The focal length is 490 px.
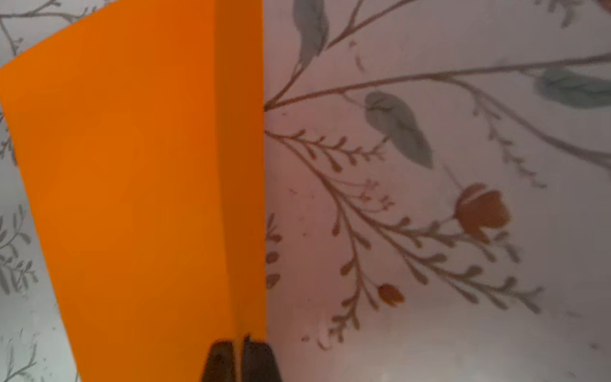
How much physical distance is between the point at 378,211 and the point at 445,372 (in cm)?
3.8

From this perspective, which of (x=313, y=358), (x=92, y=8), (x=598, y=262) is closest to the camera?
(x=598, y=262)

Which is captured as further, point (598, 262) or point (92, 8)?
point (92, 8)

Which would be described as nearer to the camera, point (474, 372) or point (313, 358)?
point (474, 372)

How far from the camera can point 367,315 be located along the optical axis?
0.139 meters

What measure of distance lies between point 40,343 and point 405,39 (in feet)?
0.632

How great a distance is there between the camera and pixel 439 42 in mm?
122

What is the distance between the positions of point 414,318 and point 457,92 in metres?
0.054

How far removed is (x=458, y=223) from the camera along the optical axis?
0.412ft

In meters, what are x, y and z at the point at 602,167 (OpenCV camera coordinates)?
(0.061, -0.006, 0.111)

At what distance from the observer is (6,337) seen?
226 mm

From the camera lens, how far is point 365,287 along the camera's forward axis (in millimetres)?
139

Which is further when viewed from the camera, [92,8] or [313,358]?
[92,8]

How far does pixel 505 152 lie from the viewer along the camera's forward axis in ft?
0.390

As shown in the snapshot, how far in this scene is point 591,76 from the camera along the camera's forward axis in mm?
109

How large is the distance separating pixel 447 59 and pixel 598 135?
1.35 inches

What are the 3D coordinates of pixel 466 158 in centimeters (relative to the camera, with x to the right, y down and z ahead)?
(3.8, -0.9, 12.3)

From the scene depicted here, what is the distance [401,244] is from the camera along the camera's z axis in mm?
133

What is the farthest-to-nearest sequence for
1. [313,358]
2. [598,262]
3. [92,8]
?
[92,8]
[313,358]
[598,262]

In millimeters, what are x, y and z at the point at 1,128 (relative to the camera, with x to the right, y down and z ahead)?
(-149, -28, 220)

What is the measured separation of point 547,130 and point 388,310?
57 millimetres

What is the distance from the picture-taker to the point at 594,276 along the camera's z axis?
0.114 meters

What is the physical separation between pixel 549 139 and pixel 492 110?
1.3 cm
